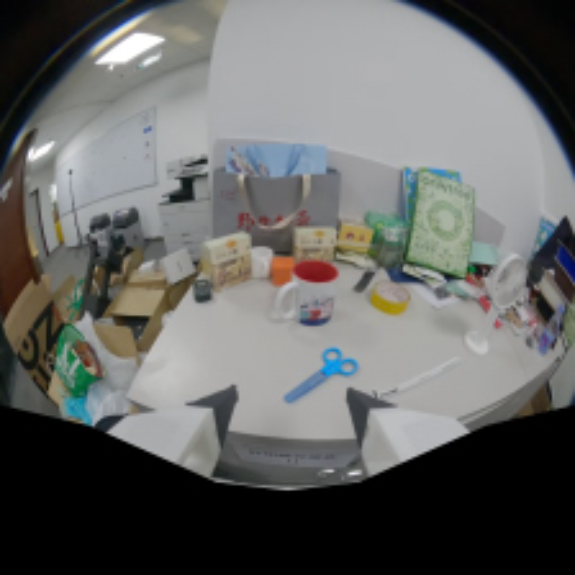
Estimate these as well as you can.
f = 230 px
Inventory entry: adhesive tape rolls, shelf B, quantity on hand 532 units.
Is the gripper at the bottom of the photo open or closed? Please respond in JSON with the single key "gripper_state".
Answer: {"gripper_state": "open"}
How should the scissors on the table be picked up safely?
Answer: By the handles, with the blades kept closed
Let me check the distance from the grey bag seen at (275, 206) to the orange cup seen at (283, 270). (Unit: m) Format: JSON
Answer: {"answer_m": 0.158}
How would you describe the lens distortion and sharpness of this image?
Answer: Strong fisheye distortion, slightly blurry
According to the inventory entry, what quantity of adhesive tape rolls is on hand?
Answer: The inventory entry records 532 units on hand.
